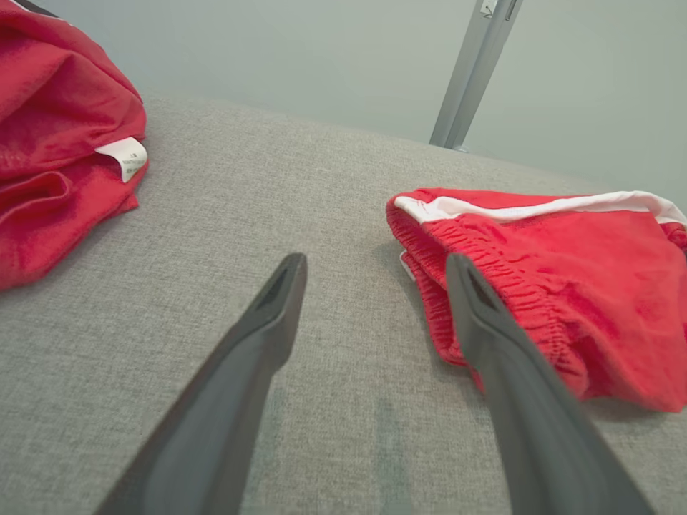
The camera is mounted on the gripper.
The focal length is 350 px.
- How far does the spot at (511, 20) lie from the point of view of this shot? Reply in plain English.
- In this image, the depth of the spot at (511, 20) is roughly 523 mm.
- Tell me which of the spot at (94, 219) and the spot at (640, 151) is more distant from the lens. Reply in plain English.
- Seen from the camera, of the spot at (94, 219) and the spot at (640, 151) the further one is the spot at (640, 151).
- Say the depth of the spot at (315, 54). Reply in plain English.
- The camera is separated from the spot at (315, 54) by 581 mm.
- What's the distance from my viewpoint to the grey metal post located at (473, 71)? Reply in plain English.
- The photo places the grey metal post located at (473, 71) at a depth of 581 mm.
- Guess how far the spot at (67, 237) is from the lens. Reply in plain English.
- The photo places the spot at (67, 237) at a depth of 171 mm.
- How far do you reckon the grey metal post located at (473, 71) is from the spot at (575, 41)? Reply in plain English.
- The spot at (575, 41) lies at a distance from the grey metal post located at (473, 71) of about 168 mm.
- Under 87 mm from the camera, the spot at (54, 262)?
- no
